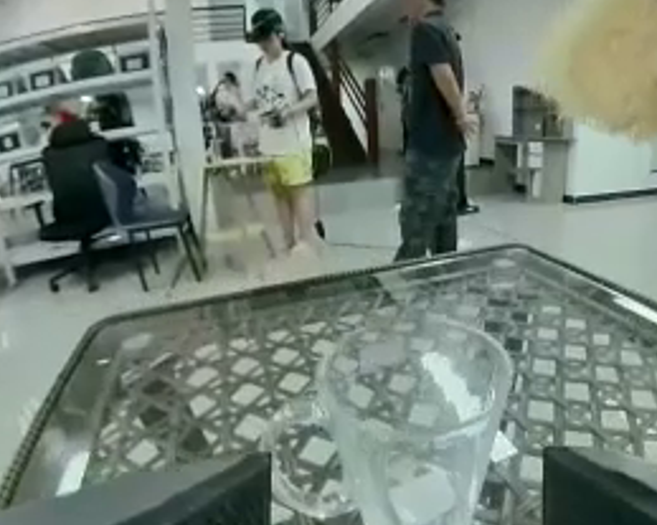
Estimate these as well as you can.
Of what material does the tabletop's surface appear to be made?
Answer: The surface appears to be made of clear glass over a patterned lattice.
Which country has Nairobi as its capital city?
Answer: Nairobi is the capital city of Kenya.
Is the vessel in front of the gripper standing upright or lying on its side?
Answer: It is standing upright.
Using depth, how far is the surface at column 508, row 194 from the spot seen at column 625, row 34? Write numbers in words.
Answer: four hundred forty-nine centimetres
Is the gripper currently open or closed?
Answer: The gripper is open, with its two jaws set apart.
